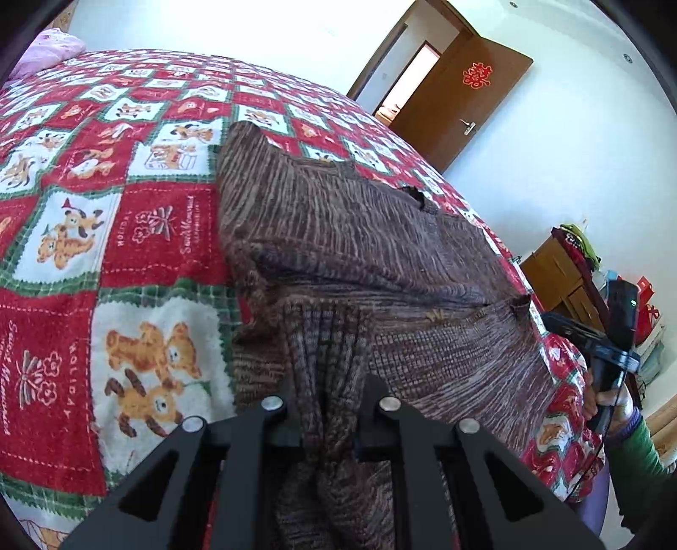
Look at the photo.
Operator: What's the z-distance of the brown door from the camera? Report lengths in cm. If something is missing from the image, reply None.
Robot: 171.5
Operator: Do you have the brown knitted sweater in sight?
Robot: Yes
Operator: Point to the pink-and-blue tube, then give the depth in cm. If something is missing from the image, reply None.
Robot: None
